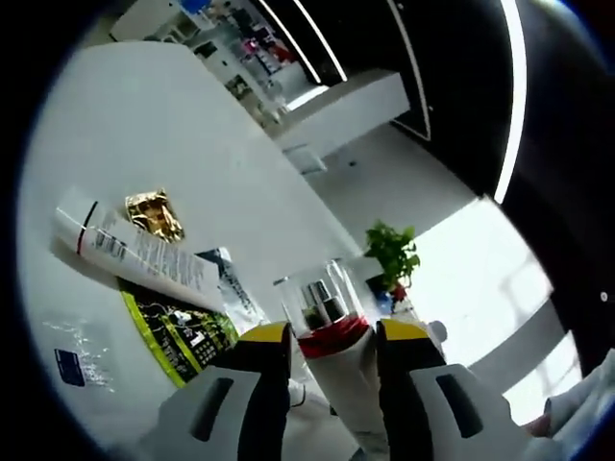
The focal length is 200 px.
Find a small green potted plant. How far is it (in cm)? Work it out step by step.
Position in the image: (394, 249)
Edges: (391, 295), (394, 228)
Size in the image = sqrt((394 - 391)^2 + (295 - 228)^2) = 67 px
Physical size: about 35.7 cm
Distance from the camera = focal length * physical size / size in the image = 200 * 35.7 / 67 = 106.6 cm
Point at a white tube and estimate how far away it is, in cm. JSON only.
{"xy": [155, 269], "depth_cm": 11.3}
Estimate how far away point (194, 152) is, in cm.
27.1
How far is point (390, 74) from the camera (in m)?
2.007
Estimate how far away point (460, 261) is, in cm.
201.3
